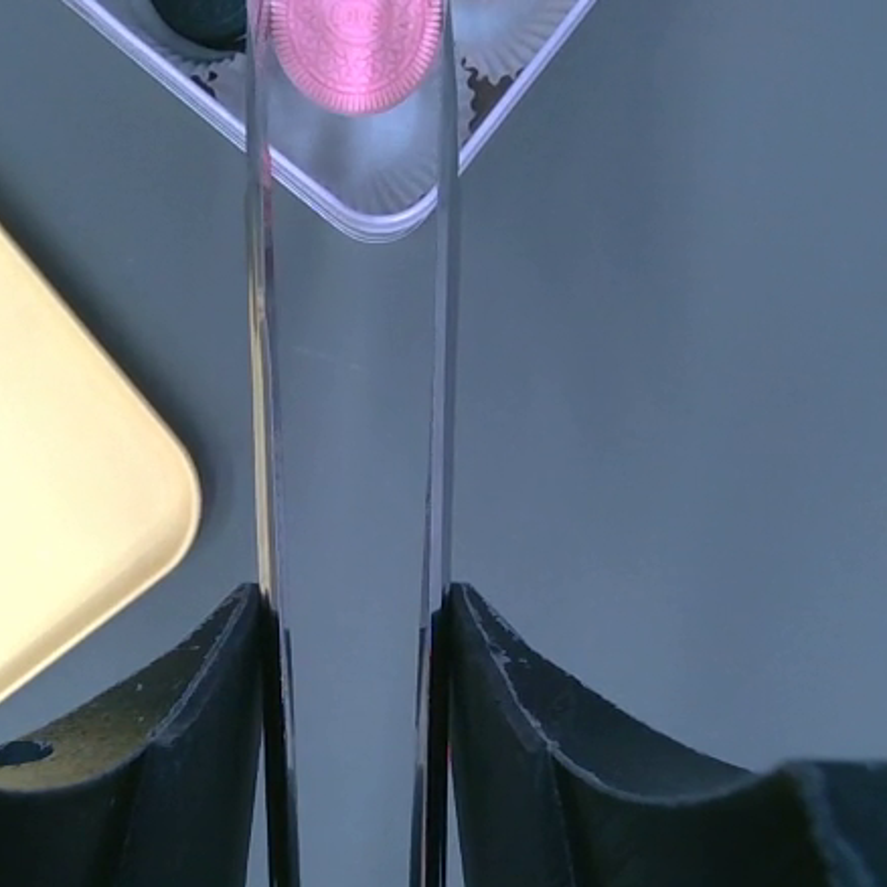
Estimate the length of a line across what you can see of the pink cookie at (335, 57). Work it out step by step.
Real size ≈ 2.9 cm
Edge pixels: (280, 57), (434, 57)
Size in the image = 434 − 280 = 154 px
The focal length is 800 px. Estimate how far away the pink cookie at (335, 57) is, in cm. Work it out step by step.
Depth = focal length × real size ÷ size in the image = 800 × 2.9 ÷ 154 = 15.1 cm
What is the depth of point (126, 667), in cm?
30.6
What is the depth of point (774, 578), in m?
0.30
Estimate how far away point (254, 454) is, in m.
0.29
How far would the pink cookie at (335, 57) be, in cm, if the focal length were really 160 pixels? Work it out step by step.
Depth = focal length × real size ÷ size in the image = 160 × 2.9 ÷ 154 = 3.0 cm
